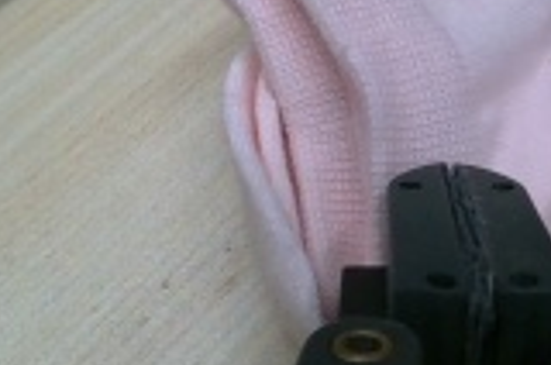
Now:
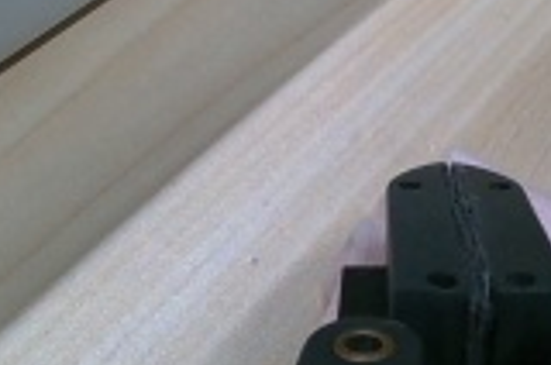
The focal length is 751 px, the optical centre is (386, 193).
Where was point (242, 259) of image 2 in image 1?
out of view
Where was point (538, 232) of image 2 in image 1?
on the gripper
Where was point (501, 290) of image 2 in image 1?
on the gripper
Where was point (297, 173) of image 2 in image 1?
out of view
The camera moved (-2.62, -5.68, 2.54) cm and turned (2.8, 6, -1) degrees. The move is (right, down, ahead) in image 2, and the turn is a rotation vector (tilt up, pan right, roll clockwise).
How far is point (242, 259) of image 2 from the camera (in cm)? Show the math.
Match in image 1: out of view, so can't triangulate
Estimated depth ≈ 12.9 cm
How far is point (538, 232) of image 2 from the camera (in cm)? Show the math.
Match in image 1: it moves with the camera, so can't triangulate
Estimated depth ≈ 7.3 cm
